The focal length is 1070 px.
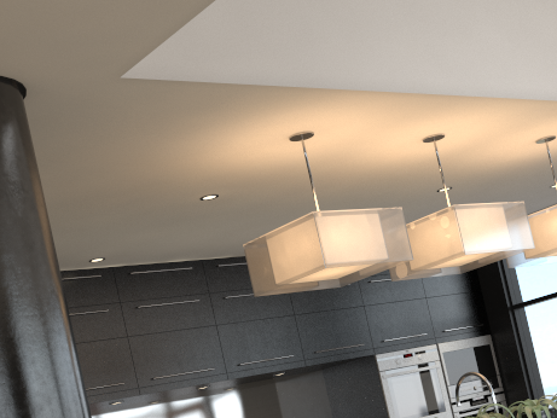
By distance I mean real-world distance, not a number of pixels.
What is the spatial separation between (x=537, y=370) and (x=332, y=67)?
207 inches

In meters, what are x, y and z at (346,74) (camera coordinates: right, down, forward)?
(0.29, -0.56, 4.63)

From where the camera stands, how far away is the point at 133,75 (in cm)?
398

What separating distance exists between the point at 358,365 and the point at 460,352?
3.34ft

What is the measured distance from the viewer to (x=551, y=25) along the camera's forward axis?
18.5ft

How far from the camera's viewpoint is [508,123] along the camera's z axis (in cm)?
575

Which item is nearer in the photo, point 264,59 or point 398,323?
point 264,59

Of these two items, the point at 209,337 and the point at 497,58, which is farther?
the point at 209,337

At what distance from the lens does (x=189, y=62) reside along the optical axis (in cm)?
415

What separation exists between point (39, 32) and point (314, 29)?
1471 millimetres

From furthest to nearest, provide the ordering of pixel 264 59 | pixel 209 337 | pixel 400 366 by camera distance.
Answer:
pixel 400 366 → pixel 209 337 → pixel 264 59

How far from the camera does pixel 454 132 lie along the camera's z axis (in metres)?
5.69

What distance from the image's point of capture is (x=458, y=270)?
19.4ft

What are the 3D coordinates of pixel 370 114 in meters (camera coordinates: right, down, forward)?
(0.43, -0.43, 5.03)

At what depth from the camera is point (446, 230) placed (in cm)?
528

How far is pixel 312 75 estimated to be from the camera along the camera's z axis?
4.51 m

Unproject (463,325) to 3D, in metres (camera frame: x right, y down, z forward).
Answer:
(1.60, 1.00, 9.11)

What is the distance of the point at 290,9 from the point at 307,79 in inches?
11.7

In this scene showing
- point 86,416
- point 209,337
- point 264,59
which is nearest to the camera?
point 86,416

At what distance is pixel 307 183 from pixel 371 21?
4.85 feet

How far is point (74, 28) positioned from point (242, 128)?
1.47 m

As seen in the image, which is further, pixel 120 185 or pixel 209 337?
pixel 209 337

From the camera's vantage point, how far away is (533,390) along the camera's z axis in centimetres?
902
